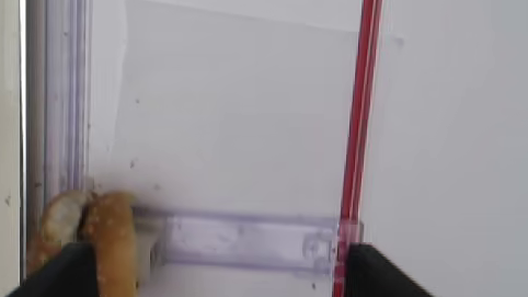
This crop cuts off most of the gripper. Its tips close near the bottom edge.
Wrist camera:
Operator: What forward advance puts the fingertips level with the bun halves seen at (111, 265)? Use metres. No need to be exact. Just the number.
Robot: 0.10
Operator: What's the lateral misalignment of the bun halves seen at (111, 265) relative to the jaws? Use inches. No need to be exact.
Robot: left 2
